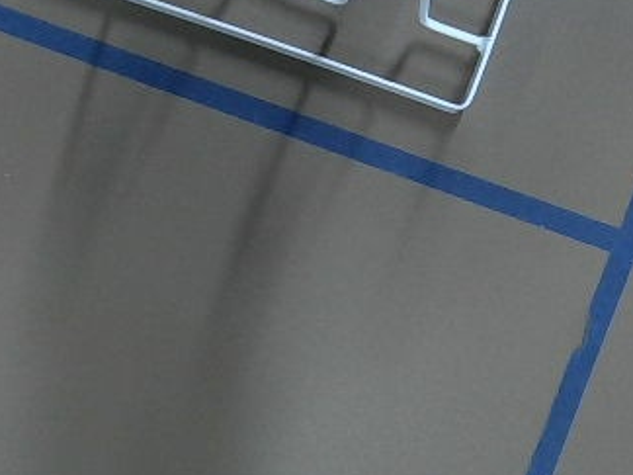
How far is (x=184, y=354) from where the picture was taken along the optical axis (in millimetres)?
356

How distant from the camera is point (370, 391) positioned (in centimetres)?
35.6

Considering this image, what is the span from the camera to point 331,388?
14.03 inches

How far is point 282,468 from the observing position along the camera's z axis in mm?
358

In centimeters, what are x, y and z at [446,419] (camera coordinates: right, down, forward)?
(5.1, 7.1, 35.7)

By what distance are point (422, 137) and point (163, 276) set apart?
115 mm

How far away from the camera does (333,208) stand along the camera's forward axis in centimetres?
35.3

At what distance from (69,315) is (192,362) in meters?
0.052

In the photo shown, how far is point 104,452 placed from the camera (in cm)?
35.9

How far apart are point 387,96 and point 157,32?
0.306 feet

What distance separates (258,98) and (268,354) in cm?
10.0

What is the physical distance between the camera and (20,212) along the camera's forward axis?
35.4cm

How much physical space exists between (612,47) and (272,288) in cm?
16.1

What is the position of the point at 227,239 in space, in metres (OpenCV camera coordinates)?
(-0.035, 0.001, 0.354)

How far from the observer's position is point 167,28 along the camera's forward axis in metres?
0.349

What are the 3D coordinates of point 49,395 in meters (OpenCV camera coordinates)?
(-0.106, 0.063, 0.358)

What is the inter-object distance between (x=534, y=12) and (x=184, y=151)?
14.6 centimetres

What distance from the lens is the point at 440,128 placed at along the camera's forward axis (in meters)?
0.350
